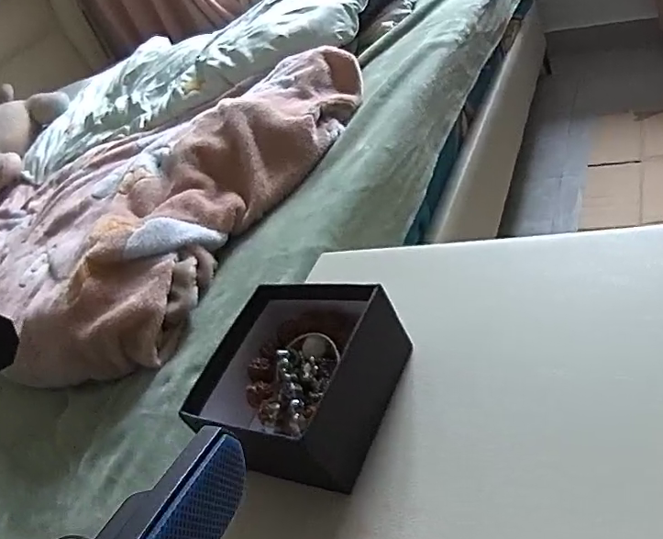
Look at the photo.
### Estimate depth: the surface at [571, 459].
(A) 46.9 cm
(B) 25.6 cm
(C) 85.9 cm
B

### What's the distance to the surface at [657, 137] from the camera position?
(A) 111.8 cm
(B) 28.6 cm
(C) 56.5 cm
A

### quick q: the surface at [385, 390] under 10 cm from the cam?
(A) Yes
(B) No
B

### How far from the camera would you say the surface at [227, 172] is?
(A) 35.7 cm
(B) 63.8 cm
(C) 204.3 cm
(D) 114.2 cm
B

### Which one is farther, camera-wise: the surface at [443, 23] or the surface at [263, 452]?
(A) the surface at [263, 452]
(B) the surface at [443, 23]
B

### what depth is the surface at [49, 506] at
(A) 42.9 cm
(B) 21.4 cm
(C) 5.3 cm
(D) 10.7 cm
A

### Between the surface at [657, 137] and the surface at [263, 452], how far is it?
(A) 247.5 cm
(B) 119.4 cm
(C) 57.6 cm
(D) 27.8 cm
B

